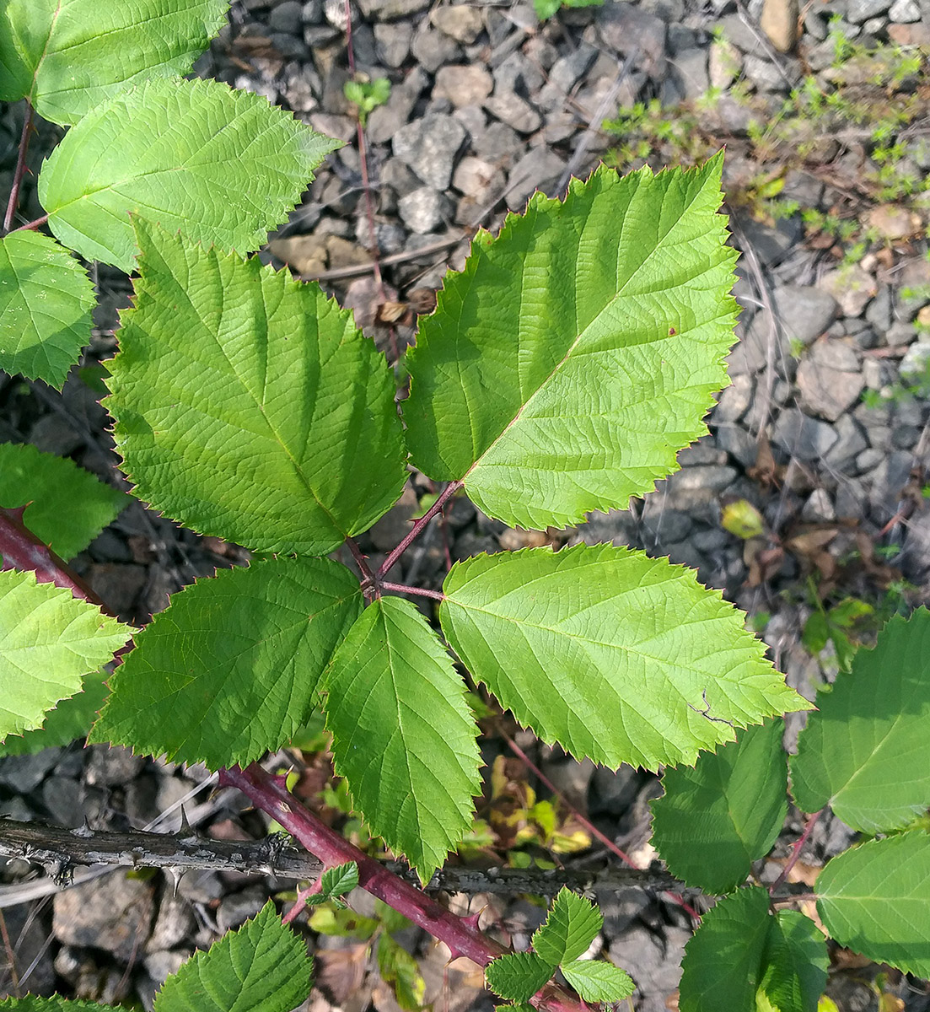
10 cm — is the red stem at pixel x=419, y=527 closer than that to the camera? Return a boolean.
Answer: False
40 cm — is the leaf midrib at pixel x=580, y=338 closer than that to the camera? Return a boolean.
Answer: True
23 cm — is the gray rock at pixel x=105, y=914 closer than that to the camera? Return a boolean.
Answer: False
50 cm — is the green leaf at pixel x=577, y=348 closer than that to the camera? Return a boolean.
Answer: True
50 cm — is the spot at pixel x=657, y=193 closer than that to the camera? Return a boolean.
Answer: True
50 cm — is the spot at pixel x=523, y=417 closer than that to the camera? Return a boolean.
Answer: True
